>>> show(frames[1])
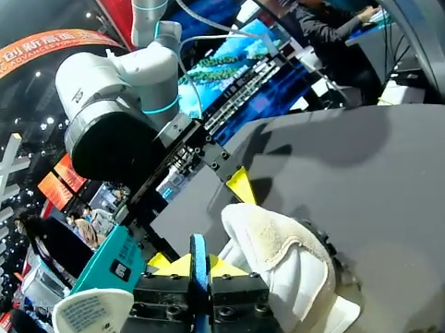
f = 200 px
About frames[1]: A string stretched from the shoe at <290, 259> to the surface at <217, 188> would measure 0.465 meters.
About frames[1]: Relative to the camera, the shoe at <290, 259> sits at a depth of 0.081 meters.
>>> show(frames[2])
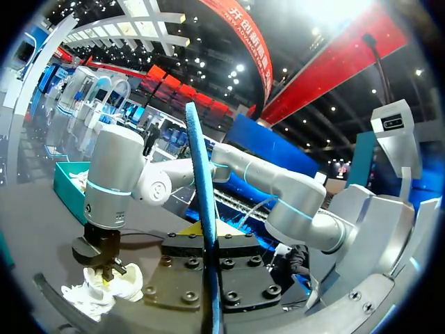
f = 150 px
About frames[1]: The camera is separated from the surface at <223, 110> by 2.378 meters.
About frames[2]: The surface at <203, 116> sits 6.635 meters from the camera.
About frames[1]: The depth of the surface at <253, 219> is 0.093 meters.
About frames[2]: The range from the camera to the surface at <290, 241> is 0.313 meters.
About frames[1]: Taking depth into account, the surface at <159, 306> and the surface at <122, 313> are 0.071 meters apart.
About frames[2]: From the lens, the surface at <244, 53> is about 3.721 meters away.
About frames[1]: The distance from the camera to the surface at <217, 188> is 0.544 meters.
